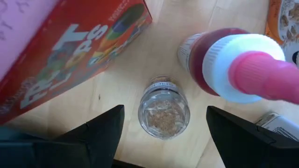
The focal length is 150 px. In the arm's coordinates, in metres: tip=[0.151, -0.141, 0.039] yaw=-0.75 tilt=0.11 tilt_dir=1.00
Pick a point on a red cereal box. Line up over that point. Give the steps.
Red cereal box: at (70, 51)
Where the gripper would land: (164, 111)
Offset right in the image: about -0.037 m
Offset up in the image: about 0.043 m
Image right, in the arm's axes = (cos(yaw), sin(yaw)) = (cos(-0.75), sin(-0.75)) = (0.732, -0.682)
Image up, in the arm's axes = (-sin(yaw), cos(yaw)) = (0.682, 0.732)
Move = offset right * image right + offset up * image up = -0.037 * (0.732, -0.682) + 0.043 * (0.682, 0.732) = (0.002, 0.057) m
Goal = tip + move = (0.151, -0.141) + (0.002, 0.057) = (0.153, -0.084) m
Length of the move = sqrt(0.002^2 + 0.057^2) = 0.057 m
Already lined up (within 0.02 m)? 0.057 >= 0.02, so no
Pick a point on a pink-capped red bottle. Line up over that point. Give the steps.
Pink-capped red bottle: at (233, 65)
Where the gripper would land: (164, 111)
Offset right in the image: about 0.021 m
Offset up in the image: about 0.037 m
Image right, in the arm's axes = (cos(yaw), sin(yaw)) = (cos(-0.75), sin(-0.75)) = (0.732, -0.682)
Image up, in the arm's axes = (-sin(yaw), cos(yaw)) = (0.682, 0.732)
Move = offset right * image right + offset up * image up = 0.021 * (0.732, -0.682) + 0.037 * (0.682, 0.732) = (0.041, 0.013) m
Goal = tip + move = (0.151, -0.141) + (0.041, 0.013) = (0.192, -0.128) m
Length of the move = sqrt(0.041^2 + 0.013^2) = 0.043 m
Already lined up (within 0.02 m)? 0.043 >= 0.02, so no
